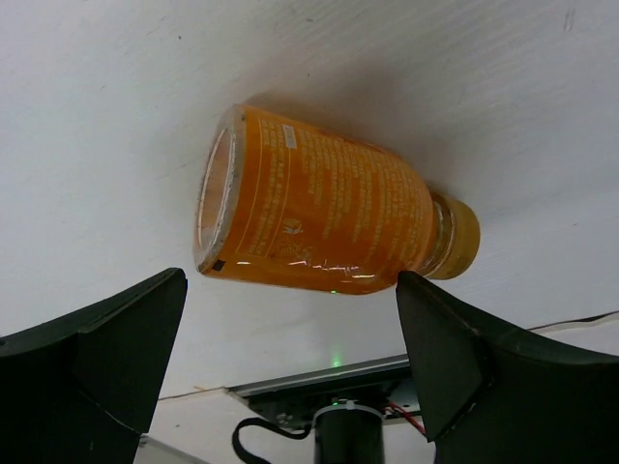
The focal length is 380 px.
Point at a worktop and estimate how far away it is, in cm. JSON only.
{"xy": [117, 116], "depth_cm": 16.9}
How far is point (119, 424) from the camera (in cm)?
10.0
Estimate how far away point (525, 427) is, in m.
0.063
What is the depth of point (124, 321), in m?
0.102
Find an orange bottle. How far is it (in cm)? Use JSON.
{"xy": [319, 217], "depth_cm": 13.1}
